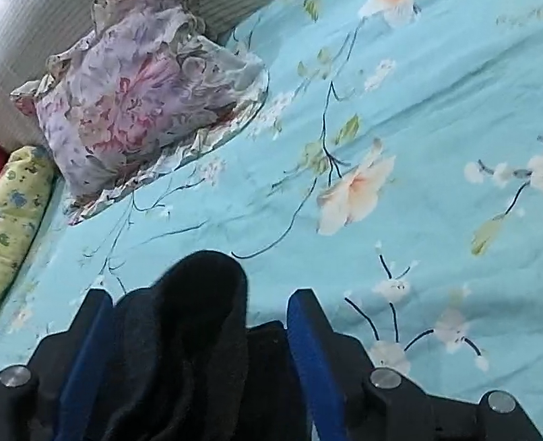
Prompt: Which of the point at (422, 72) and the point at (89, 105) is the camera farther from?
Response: the point at (89, 105)

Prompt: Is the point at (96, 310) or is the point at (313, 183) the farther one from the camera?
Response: the point at (313, 183)

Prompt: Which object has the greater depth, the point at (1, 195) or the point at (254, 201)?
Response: the point at (1, 195)

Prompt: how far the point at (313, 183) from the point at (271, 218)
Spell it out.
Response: five centimetres

